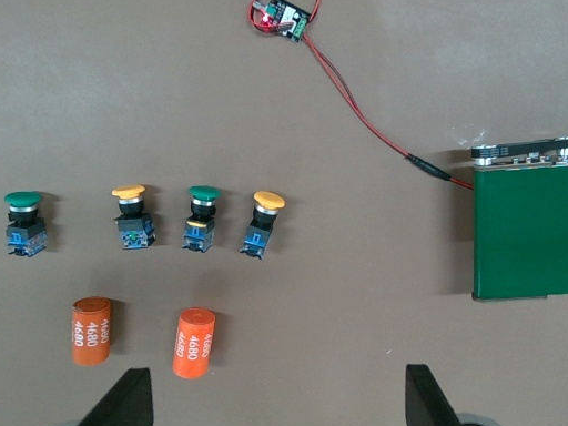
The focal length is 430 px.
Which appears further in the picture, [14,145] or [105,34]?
[14,145]

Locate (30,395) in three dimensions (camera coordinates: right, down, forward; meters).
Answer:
(-0.375, 0.270, 0.653)

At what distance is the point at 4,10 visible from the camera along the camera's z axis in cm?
52.8

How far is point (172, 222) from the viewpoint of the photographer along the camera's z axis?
573mm

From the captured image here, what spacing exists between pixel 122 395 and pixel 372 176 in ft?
1.451

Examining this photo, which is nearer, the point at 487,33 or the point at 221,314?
the point at 487,33

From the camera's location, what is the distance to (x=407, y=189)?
530 millimetres

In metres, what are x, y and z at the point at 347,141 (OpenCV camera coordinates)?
(0.078, -0.088, 0.524)

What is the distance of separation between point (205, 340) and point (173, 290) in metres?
0.083

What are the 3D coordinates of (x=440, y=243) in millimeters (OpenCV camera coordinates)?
(202, 39, 541)

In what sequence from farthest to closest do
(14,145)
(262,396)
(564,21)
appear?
(262,396) → (14,145) → (564,21)

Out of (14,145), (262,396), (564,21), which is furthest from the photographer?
(262,396)

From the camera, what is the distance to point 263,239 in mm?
530

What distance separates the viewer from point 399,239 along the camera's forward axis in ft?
1.788

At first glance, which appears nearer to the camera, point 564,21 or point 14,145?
point 564,21

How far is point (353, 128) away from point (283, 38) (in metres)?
0.134

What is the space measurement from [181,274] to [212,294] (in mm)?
50

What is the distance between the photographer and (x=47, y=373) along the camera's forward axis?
642mm

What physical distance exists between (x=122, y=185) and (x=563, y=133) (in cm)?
55.2

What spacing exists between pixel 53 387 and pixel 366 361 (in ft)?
1.506

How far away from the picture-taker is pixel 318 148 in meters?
0.530

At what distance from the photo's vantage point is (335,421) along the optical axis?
614 millimetres

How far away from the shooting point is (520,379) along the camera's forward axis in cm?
57.3
